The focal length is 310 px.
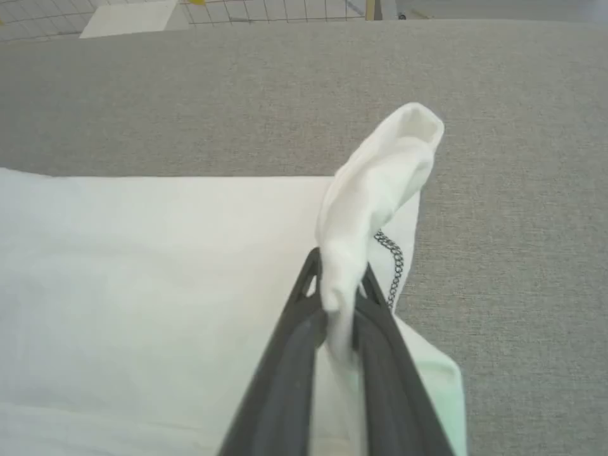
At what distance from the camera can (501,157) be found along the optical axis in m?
0.218

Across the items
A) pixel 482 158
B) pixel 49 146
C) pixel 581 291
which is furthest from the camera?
pixel 49 146

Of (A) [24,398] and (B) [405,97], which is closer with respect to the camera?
(A) [24,398]

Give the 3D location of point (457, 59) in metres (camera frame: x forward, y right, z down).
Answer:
(0.264, 0.137, -0.150)

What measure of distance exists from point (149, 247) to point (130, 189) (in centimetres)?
4.8

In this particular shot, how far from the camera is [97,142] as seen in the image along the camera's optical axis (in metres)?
0.256

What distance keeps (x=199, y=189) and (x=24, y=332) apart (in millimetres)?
136

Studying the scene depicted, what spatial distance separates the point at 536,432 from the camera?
153 mm

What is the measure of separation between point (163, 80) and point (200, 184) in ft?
0.428

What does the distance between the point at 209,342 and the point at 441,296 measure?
0.466ft

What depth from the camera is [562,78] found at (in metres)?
0.249

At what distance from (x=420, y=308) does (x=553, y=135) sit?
0.173m

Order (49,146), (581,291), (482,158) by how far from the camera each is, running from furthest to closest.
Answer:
(49,146) > (482,158) > (581,291)

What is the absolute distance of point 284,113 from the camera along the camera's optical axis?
0.245 m

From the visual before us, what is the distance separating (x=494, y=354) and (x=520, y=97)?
206 mm

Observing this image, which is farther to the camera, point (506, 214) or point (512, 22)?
point (512, 22)

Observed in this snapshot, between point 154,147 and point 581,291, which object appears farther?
point 154,147

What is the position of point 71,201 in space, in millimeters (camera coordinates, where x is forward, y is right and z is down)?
(228, -166, -19)

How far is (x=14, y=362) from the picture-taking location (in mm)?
186

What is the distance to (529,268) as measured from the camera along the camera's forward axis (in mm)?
186

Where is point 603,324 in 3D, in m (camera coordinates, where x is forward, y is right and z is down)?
(0.167, 0.177, 0.057)

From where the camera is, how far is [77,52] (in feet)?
1.074

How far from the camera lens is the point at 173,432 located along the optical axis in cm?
16.5
